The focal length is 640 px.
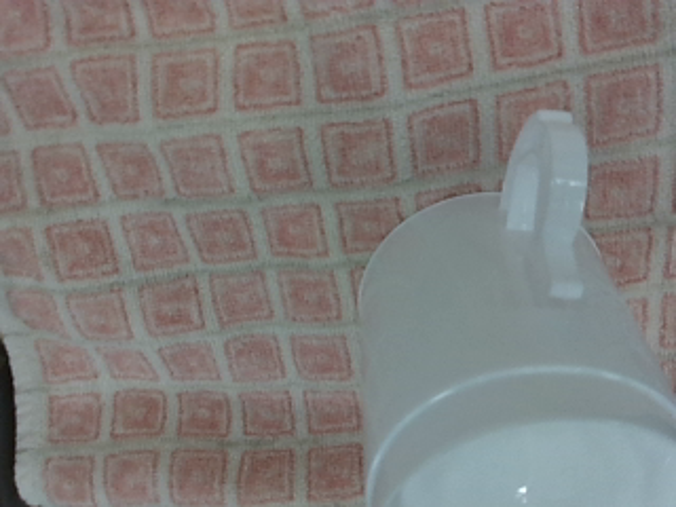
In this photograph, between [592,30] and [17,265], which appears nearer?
[592,30]

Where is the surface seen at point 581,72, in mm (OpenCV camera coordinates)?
(58, -44, 161)

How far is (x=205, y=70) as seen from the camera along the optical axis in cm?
17.1

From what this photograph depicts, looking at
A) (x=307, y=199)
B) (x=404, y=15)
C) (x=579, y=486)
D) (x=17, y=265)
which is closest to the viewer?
(x=579, y=486)

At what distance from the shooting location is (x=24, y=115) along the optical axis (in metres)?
0.183

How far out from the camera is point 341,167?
17.0cm

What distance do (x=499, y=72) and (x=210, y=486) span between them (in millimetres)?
153

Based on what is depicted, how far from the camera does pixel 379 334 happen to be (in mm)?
153

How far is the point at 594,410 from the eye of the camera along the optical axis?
0.108m

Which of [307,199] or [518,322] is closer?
[518,322]

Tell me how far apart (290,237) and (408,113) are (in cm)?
5.0

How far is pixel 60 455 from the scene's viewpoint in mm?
219

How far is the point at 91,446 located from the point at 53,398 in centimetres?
2.1

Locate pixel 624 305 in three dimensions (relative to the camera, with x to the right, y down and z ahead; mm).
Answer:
(63, 12, 150)

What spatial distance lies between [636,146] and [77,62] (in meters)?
0.148

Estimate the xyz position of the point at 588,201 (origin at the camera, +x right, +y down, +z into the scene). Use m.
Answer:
(0.065, -0.014, 0.175)

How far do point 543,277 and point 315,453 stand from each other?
11.5cm

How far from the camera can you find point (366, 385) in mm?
149

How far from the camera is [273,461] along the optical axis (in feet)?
0.695

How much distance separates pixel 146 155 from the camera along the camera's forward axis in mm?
180

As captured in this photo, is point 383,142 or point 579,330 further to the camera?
point 383,142

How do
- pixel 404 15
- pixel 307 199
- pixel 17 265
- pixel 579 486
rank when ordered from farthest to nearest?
pixel 17 265 > pixel 307 199 > pixel 404 15 > pixel 579 486

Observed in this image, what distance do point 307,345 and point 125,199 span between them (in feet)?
0.228
